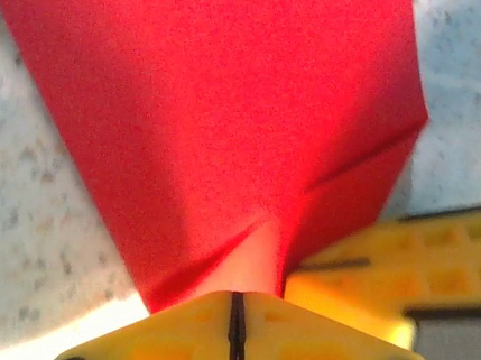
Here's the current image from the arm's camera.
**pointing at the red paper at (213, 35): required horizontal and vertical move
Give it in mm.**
Getting the TCP in line with the red paper takes 5 millimeters to the left and 53 millimeters up.

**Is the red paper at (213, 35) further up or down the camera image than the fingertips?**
In the camera image, the red paper at (213, 35) appears further up.

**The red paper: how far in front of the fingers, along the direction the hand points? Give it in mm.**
Along the gripper's pointing direction, the red paper lies ahead of the fingertips by 23 millimeters.

